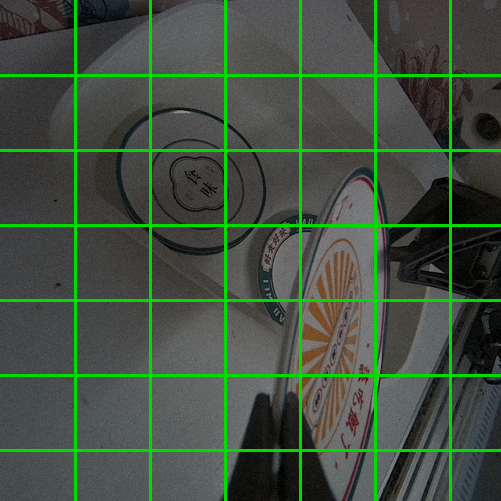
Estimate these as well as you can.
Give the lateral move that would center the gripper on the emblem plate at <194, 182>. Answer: 9.7 cm to the left.
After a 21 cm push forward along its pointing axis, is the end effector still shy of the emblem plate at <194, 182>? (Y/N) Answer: Y.
